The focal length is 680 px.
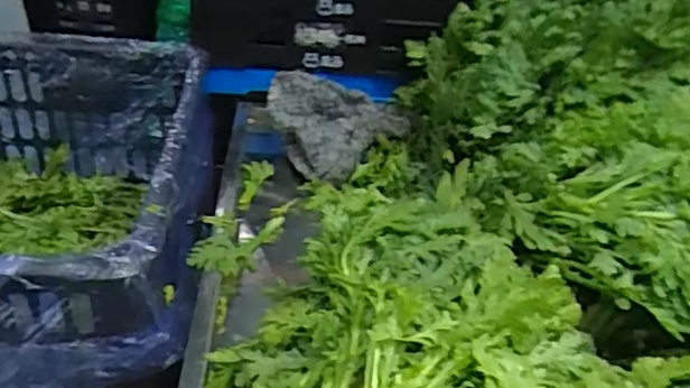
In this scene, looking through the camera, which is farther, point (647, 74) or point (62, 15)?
point (62, 15)

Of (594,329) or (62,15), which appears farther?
(62,15)

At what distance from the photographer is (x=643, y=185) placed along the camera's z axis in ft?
1.906

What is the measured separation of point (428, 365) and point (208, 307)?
24.5 cm

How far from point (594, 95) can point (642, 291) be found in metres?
0.284

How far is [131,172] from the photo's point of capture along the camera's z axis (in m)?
0.980

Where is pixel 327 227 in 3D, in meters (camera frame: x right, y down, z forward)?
(-0.015, 0.029, 0.595)

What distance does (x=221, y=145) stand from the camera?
39.01 inches

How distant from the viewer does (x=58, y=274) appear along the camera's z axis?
52.7 centimetres

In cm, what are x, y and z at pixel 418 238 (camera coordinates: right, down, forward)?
(5.8, 3.5, 54.2)

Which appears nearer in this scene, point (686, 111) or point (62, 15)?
point (686, 111)

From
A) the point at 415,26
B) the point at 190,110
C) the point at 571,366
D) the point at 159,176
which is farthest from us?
the point at 415,26

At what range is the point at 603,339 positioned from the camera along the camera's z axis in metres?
0.574

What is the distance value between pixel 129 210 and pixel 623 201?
59.2 cm

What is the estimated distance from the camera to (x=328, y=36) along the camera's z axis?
0.980 meters

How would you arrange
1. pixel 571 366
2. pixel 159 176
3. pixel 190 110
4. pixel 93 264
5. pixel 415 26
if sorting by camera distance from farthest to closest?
pixel 415 26, pixel 190 110, pixel 159 176, pixel 93 264, pixel 571 366

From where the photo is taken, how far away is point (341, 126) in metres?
0.872

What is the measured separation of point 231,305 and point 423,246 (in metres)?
0.224

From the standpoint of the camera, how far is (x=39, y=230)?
2.549ft

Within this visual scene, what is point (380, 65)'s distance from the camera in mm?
1011

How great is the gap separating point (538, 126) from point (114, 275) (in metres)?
0.433

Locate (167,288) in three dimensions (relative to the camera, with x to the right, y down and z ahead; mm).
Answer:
(-171, 91, 655)

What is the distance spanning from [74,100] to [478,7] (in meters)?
0.558
